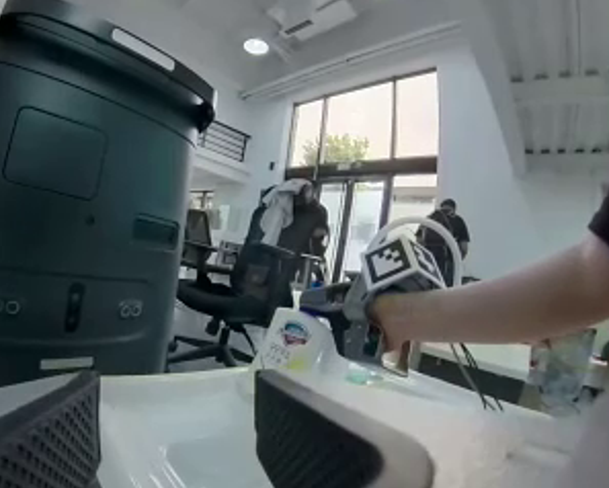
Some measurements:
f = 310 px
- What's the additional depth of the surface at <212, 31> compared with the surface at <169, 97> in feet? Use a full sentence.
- Behind the surface at <169, 97>, at a greater camera distance, sits the surface at <212, 31>, by 16.2 ft.
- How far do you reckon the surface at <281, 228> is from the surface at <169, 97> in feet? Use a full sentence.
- A straight line from the surface at <281, 228> to the surface at <169, 97> would be 4.3 ft long.
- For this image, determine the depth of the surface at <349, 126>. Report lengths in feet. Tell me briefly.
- The depth of the surface at <349, 126> is 20.5 ft.
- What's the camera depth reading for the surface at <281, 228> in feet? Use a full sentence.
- As far as I can tell, the surface at <281, 228> is 6.0 ft from the camera.
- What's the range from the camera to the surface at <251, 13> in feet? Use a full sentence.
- In this image, the depth of the surface at <251, 13> is roughly 16.5 ft.
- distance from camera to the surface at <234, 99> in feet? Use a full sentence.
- The camera is separated from the surface at <234, 99> by 22.3 ft.
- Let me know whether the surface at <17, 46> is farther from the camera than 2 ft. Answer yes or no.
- No
